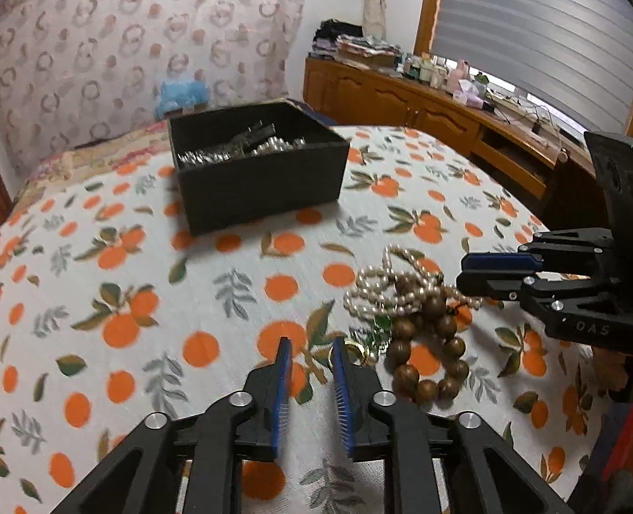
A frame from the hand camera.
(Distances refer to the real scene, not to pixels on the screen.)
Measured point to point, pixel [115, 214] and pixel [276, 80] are 2.084 m apart.
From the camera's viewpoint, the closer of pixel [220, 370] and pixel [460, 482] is pixel [460, 482].
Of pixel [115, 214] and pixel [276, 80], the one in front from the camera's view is pixel [115, 214].
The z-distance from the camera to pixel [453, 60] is 1.336 m.
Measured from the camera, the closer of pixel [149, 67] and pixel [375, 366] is pixel [375, 366].
